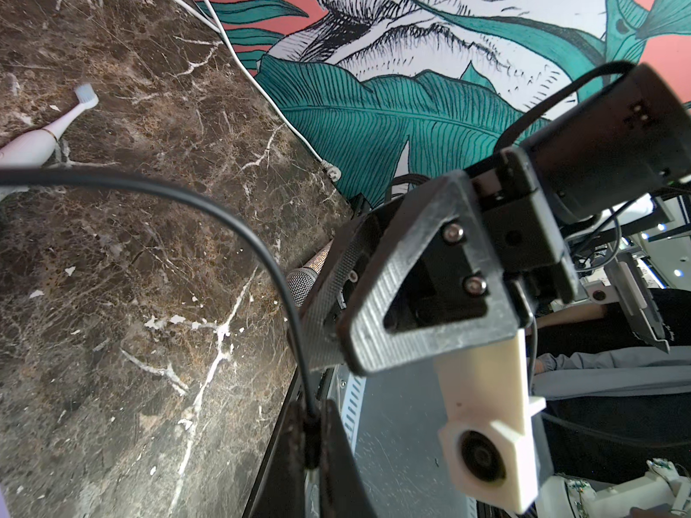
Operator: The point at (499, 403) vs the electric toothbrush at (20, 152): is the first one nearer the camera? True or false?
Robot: true
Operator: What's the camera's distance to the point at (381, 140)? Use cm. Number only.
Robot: 65.7
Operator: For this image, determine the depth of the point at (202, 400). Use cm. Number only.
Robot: 27.9
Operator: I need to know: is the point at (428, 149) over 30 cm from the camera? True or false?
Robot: true
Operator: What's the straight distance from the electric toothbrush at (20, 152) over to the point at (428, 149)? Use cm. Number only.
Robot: 64.1
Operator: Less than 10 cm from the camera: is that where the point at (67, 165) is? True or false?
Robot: false
